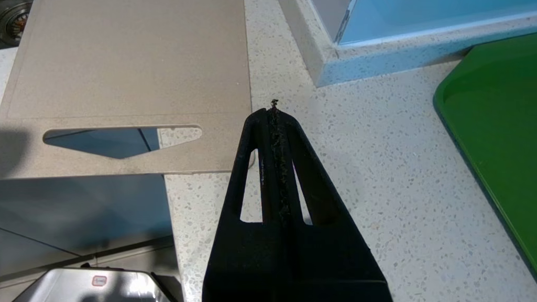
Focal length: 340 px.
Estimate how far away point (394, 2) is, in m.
0.294
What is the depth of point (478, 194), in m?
0.312
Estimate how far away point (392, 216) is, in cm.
30.0
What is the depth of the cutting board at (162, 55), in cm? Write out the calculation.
True size ≈ 25.1 cm
Opposite edges: (14, 61), (247, 53)
Apparent size = √((247 − 14)² + (61 − 53)²) = 233 px
Depth = focal length × true size / apparent size = 340 × 25.1 / 233 = 36.6 cm
